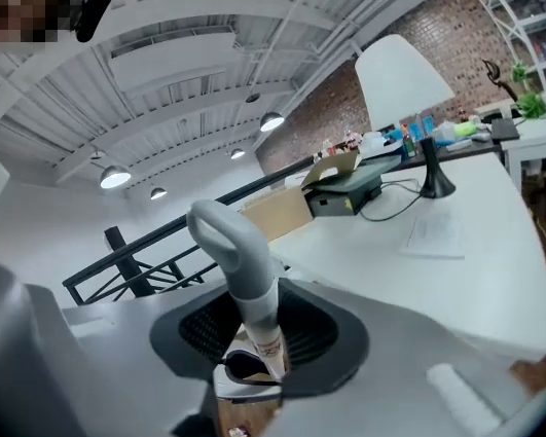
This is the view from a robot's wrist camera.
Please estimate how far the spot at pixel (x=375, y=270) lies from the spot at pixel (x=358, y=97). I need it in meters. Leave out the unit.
3.33
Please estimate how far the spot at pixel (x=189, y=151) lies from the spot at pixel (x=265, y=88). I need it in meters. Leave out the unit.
2.68
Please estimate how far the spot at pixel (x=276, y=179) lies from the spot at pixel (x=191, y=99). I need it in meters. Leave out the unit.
2.54
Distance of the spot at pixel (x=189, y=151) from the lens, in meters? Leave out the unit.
3.80
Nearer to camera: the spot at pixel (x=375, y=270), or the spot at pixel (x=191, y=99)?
spot at pixel (x=375, y=270)
